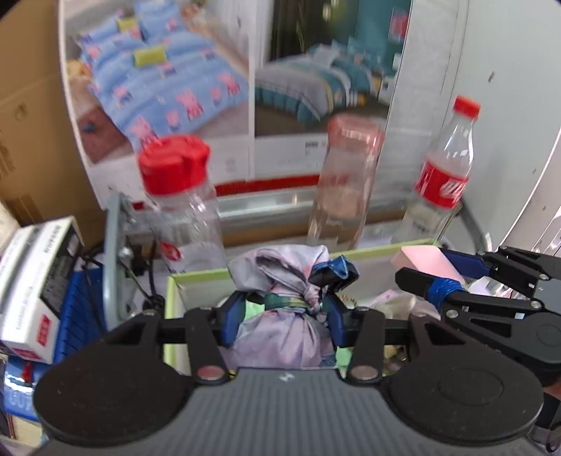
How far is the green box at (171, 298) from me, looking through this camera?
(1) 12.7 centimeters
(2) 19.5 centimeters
2
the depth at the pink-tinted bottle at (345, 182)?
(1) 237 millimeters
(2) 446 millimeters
1
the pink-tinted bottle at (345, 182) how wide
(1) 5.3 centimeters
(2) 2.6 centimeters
1
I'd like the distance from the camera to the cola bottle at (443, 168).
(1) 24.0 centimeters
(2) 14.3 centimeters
1
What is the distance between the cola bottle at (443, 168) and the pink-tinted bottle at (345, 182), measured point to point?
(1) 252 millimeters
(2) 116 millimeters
2
